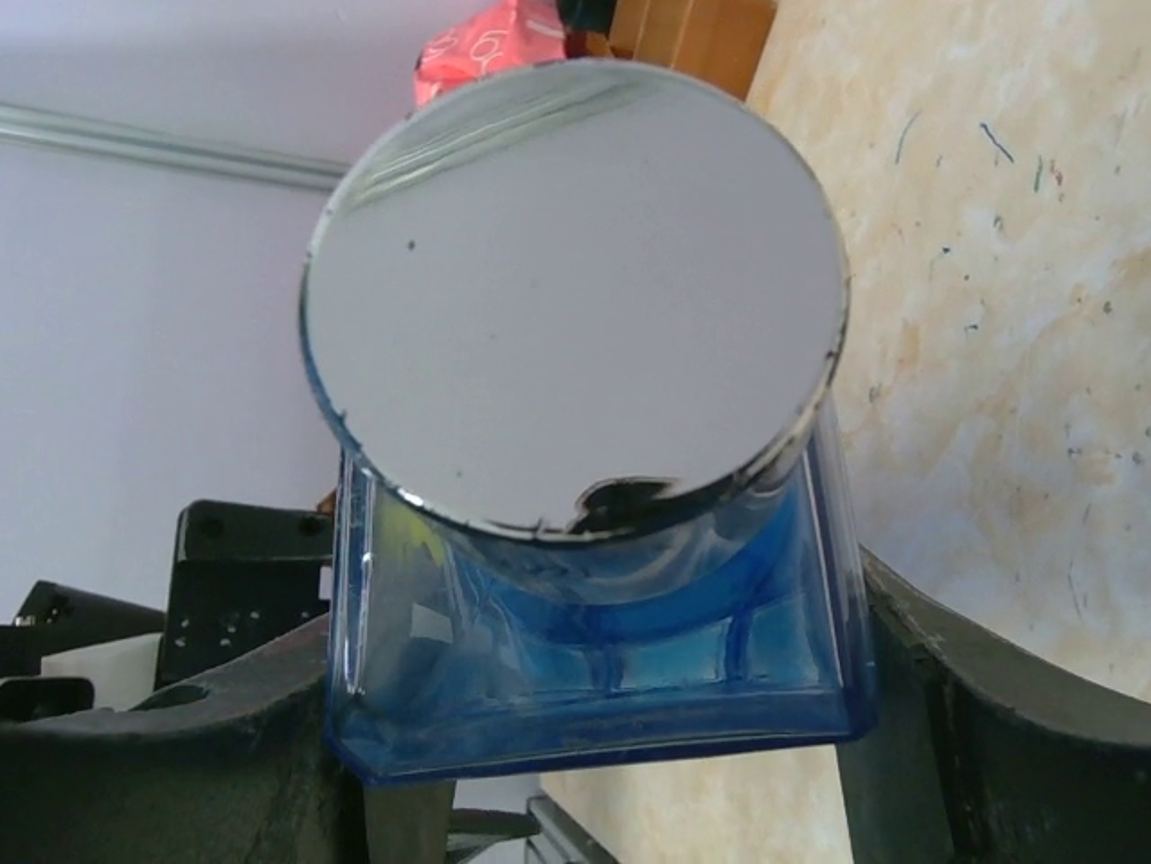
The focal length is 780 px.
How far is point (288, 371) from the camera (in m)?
0.898
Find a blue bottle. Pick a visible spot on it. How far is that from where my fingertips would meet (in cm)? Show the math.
Where the fingertips would meet: pixel (655, 545), depth: about 14.9 cm
Blue bottle: pixel (572, 297), depth: about 6.9 cm
Forward = object depth - fingertip depth = 6.9 - 14.9 = -8.0 cm
Right of the fingertips: about -0.5 cm
Down from the fingertips: about -3.3 cm
Distance = sqrt(forward^2 + right^2 + down^2) = sqrt((-8.0)^2 + (-0.5)^2 + (-3.3)^2) = 8.7 cm
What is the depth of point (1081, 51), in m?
0.229
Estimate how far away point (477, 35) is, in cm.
66.1
